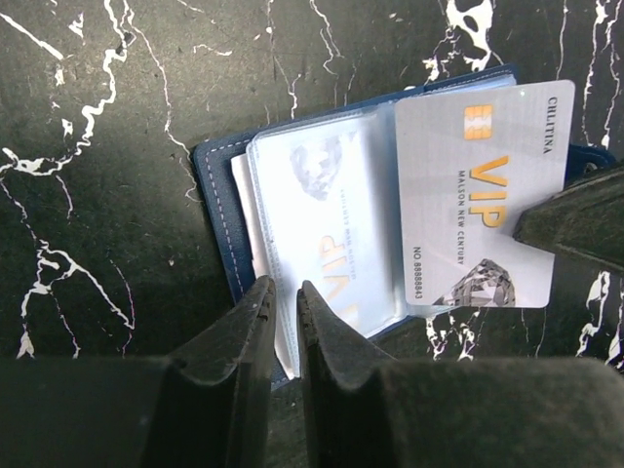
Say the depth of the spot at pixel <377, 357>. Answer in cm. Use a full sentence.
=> The spot at pixel <377, 357> appears at a camera distance of 8.2 centimetres.
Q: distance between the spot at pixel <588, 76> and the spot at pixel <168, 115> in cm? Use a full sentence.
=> The distance of the spot at pixel <588, 76> from the spot at pixel <168, 115> is about 22.5 centimetres.
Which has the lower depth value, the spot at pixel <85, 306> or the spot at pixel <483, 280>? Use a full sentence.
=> Weighing the spot at pixel <85, 306> against the spot at pixel <483, 280> for camera distance, the nearer is the spot at pixel <85, 306>.
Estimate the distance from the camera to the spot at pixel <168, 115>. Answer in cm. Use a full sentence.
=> Measured from the camera, the spot at pixel <168, 115> is 13.7 centimetres away.
